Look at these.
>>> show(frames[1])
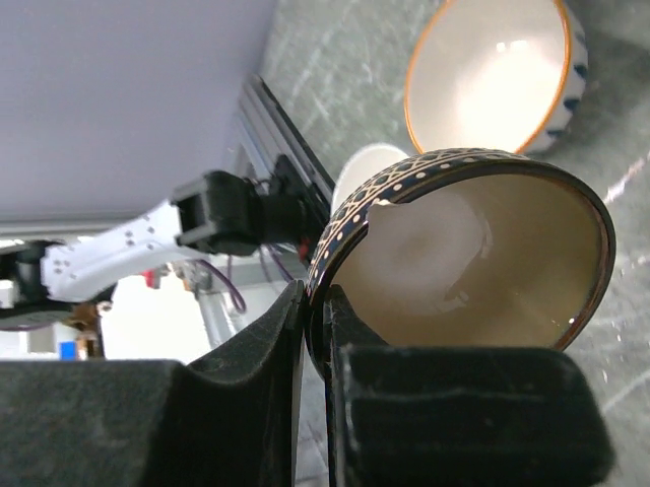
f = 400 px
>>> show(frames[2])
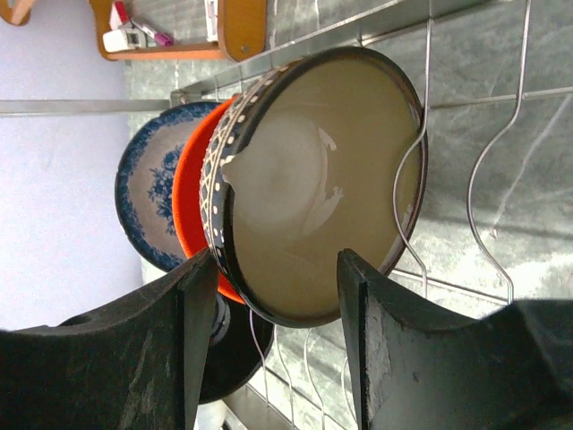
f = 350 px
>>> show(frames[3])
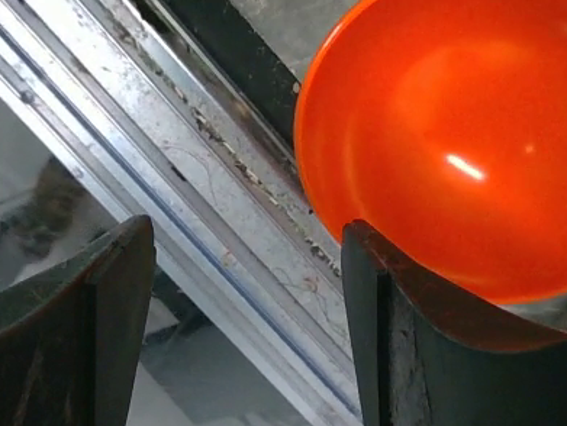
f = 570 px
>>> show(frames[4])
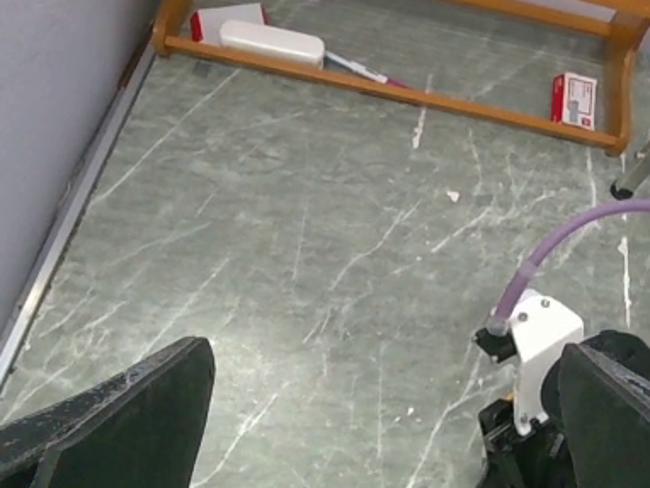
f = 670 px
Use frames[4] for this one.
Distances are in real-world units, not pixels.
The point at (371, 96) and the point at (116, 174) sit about 26.6 cm from each other.
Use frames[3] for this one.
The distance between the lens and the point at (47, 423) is 7.9 cm.
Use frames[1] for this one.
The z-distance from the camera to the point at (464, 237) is 17.1 cm.
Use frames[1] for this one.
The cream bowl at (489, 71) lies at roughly 27.0 cm from the camera.
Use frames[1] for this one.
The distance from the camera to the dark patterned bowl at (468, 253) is 17.4 cm.
